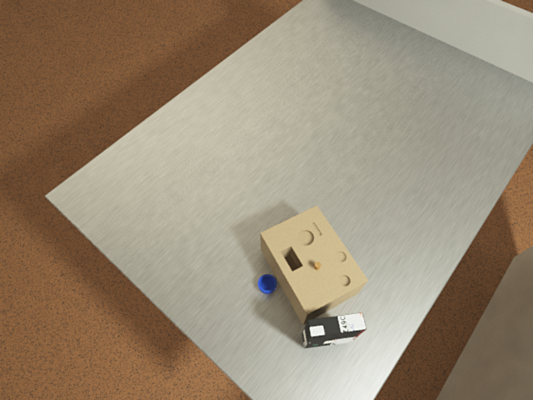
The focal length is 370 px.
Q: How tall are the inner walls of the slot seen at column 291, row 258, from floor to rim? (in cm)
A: 3.9cm
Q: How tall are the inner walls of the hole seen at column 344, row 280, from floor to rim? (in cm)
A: 0.5cm
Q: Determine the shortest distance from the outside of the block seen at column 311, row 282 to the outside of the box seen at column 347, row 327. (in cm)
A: 1.4cm
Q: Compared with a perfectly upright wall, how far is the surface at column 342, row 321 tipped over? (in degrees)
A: 90 deg
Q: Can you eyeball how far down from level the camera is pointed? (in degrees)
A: 60 deg
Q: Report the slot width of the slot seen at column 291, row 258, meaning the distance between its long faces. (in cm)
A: 2.1cm
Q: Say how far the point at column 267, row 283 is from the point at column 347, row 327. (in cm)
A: 18.6cm
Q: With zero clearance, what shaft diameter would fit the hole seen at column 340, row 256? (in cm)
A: 1.9cm
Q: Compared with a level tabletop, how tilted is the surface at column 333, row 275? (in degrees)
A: 0 deg
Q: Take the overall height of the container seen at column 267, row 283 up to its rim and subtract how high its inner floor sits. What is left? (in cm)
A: 1.0cm
